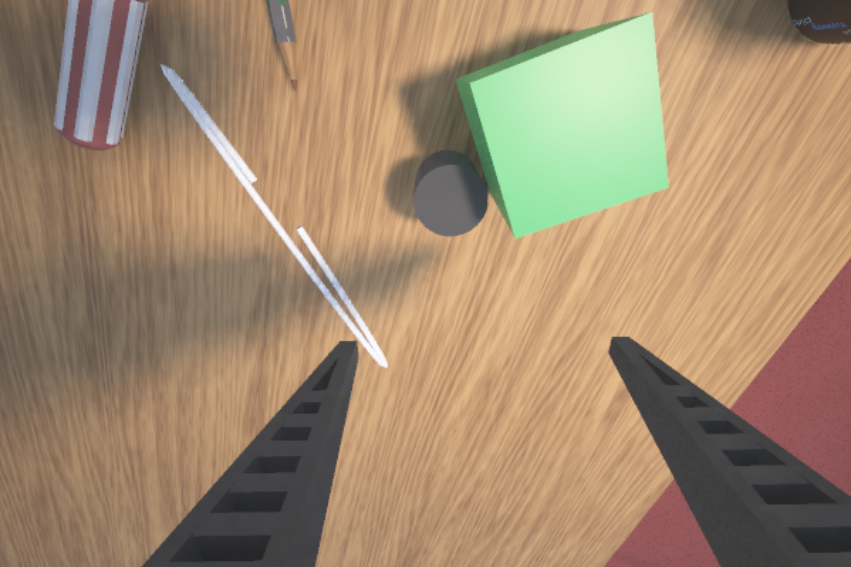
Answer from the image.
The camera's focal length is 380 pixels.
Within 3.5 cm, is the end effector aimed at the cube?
Nope.

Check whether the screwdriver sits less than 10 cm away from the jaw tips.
Nope.

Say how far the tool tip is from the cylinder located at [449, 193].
7.1 cm.

